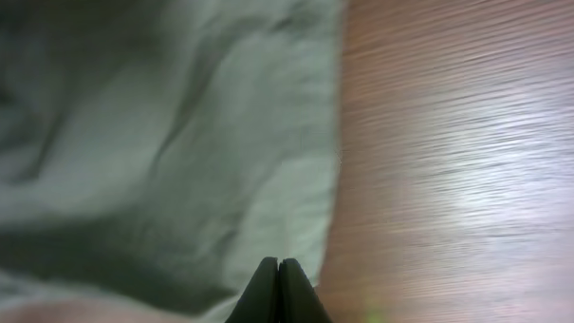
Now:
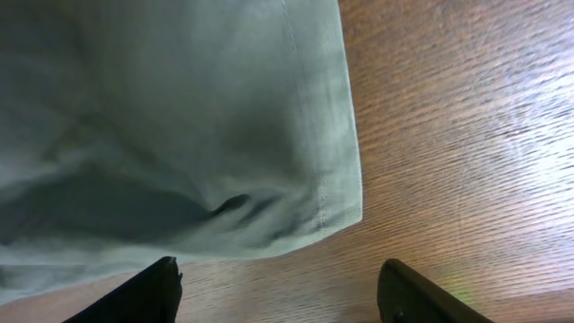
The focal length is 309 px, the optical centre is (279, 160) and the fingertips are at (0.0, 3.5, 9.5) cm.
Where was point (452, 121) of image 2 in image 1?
[392, 233]
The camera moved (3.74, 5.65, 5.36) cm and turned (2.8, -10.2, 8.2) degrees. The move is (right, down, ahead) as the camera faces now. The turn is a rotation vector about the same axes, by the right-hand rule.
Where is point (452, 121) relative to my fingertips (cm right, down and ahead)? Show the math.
In image 1: (392, 233)
Lens distortion: small
Without the rotation = (392, 233) rotated by (-2.8, 10.2, -8.2) degrees = (473, 234)
Disparity in y = 234 − 121 = 113 px
Pixels from centre = 234 − 160 = 74 px
Depth = (focal length × move down − pixels from centre × move ahead) ÷ disparity = (309 × 5.65 − 74 × 5.36) ÷ 113 = (1745.85 − 396.64) ÷ 113 = 1349.21 ÷ 113 = 11.9 cm
Right of the camera = (x − centre x) × depth ÷ focal length = (452 − 279) × 11.9 ÷ 309 = 6.7 cm
Down from the camera = (y − centre y) × depth ÷ focal length = (121 − 160) × 11.9 ÷ 309 = -1.5 cm
From the fingertips = (right, down, depth) − fingertips = (6.7, -1.5, 11.9) − (0.0, 3.5, 9.5) = (6.7, -5.0, 2.4) cm
Between the fingers? no
